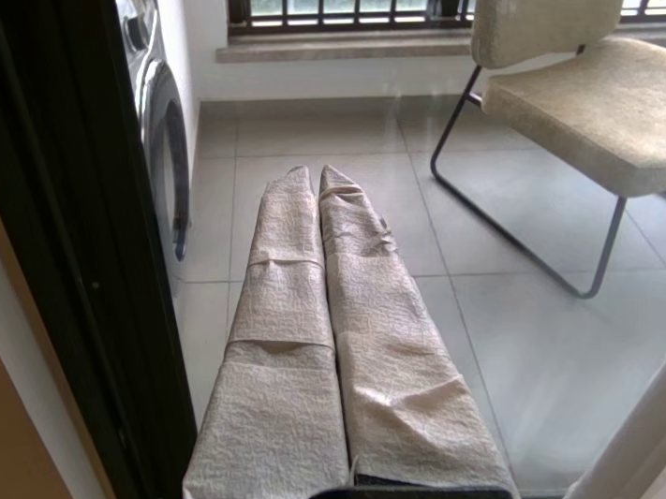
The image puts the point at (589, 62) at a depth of six feet.
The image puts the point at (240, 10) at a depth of seven feet.
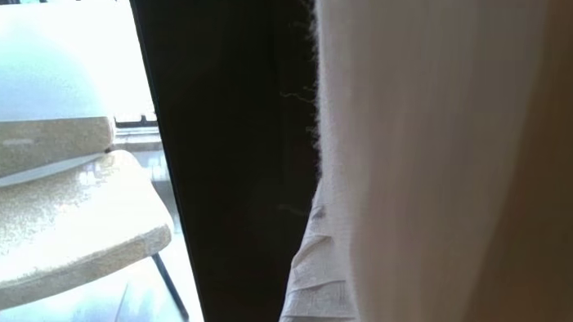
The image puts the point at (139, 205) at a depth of five feet.
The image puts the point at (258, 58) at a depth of one foot.
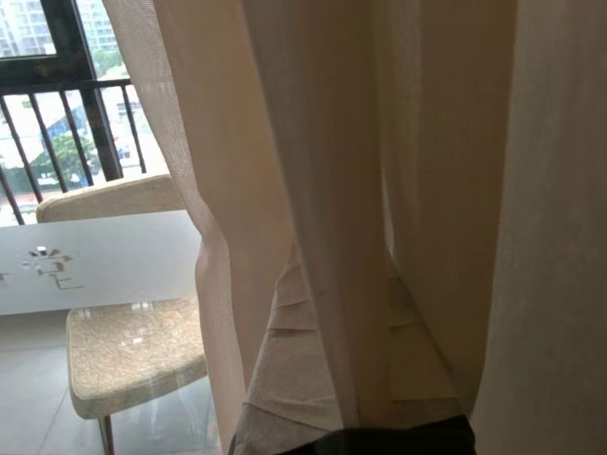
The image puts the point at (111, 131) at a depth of six feet.
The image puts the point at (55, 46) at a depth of six feet.
